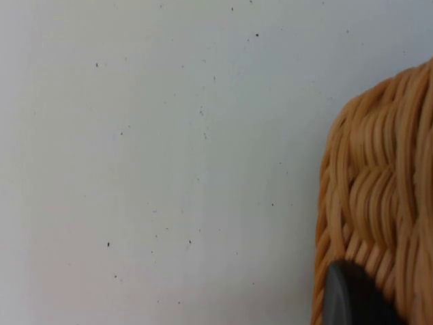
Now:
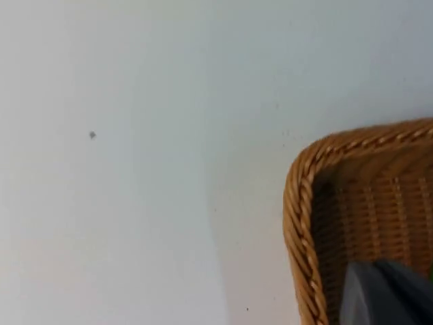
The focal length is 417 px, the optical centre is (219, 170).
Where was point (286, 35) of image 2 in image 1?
out of view
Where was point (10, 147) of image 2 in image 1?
out of view
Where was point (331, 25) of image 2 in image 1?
out of view
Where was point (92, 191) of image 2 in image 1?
out of view
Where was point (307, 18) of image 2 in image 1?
out of view
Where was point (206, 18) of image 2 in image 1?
out of view
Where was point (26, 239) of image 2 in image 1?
out of view
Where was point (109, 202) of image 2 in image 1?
out of view
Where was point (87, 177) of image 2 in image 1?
out of view
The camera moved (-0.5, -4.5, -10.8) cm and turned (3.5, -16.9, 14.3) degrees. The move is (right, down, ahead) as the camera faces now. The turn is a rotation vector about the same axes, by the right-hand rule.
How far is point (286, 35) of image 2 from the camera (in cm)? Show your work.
Match in image 1: out of view, so can't triangulate
Depth by eye: about 29.3 cm
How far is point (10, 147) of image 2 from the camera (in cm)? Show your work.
Match in image 1: out of view, so can't triangulate
Depth by eye: about 25.5 cm
